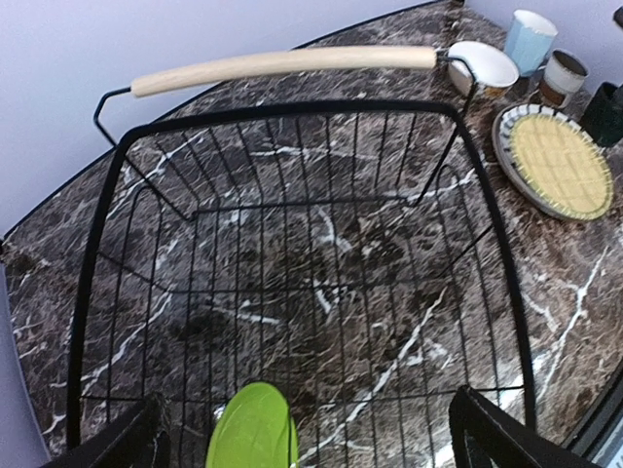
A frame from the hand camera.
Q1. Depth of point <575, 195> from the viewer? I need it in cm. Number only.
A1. 33.5

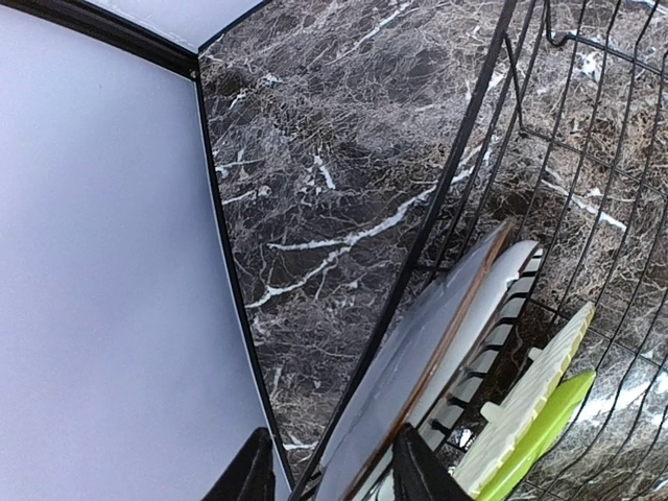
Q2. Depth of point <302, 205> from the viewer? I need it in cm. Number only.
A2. 34.2

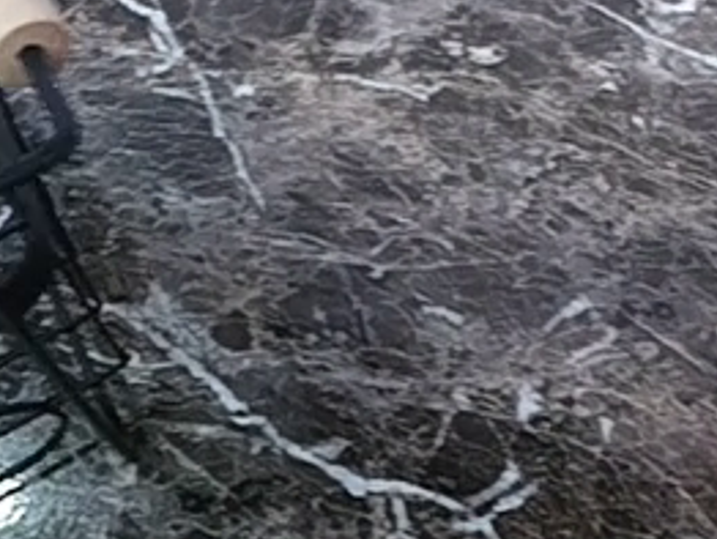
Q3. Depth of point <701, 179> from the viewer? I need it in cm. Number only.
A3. 38.7

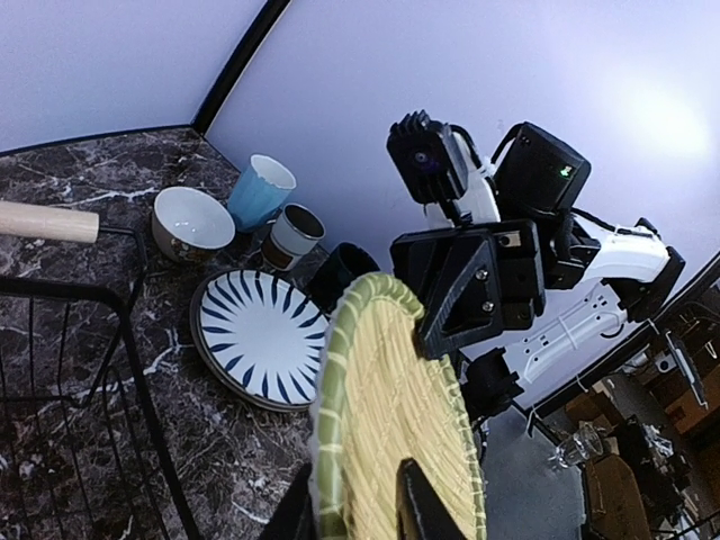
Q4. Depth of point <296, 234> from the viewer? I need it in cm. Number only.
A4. 55.9

